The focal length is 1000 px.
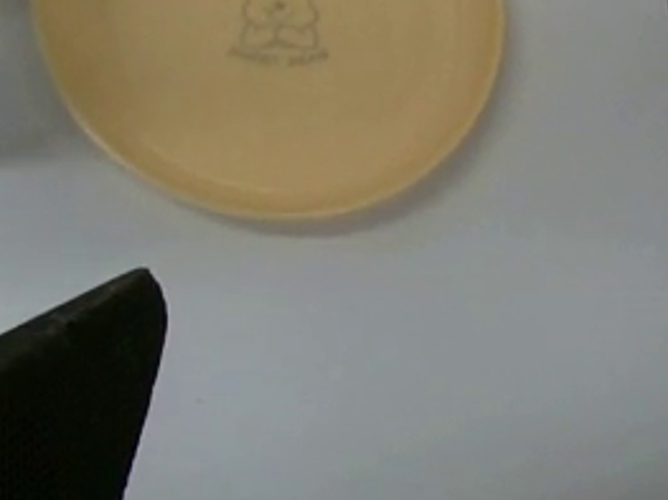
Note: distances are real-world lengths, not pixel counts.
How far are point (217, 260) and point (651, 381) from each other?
0.201 meters

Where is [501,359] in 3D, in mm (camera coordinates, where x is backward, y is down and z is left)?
(-437, 48, -74)

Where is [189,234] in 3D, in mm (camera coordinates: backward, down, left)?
(-426, -7, 58)

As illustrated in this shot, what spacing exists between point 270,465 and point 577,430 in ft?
0.437

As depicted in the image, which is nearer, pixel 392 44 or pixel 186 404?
pixel 186 404

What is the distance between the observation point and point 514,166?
0.453 meters

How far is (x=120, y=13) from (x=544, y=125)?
195 millimetres

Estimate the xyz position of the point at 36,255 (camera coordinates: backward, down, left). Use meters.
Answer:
(-0.417, 0.001, 0.116)

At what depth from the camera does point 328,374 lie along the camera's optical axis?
0.425 meters

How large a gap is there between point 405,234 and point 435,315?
38 mm

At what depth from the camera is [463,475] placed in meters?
0.426

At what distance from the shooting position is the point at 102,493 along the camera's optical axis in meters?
0.134

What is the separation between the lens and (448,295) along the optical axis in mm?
438

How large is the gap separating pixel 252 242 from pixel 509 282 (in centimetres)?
11.4

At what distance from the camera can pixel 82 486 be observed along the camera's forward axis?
128 mm

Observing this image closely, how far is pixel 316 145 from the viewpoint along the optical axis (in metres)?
0.440

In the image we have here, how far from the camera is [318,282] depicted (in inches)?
16.98

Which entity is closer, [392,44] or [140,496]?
[140,496]

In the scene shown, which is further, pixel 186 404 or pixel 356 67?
pixel 356 67

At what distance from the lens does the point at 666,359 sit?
1.469ft

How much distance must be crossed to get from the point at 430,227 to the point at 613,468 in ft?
0.439
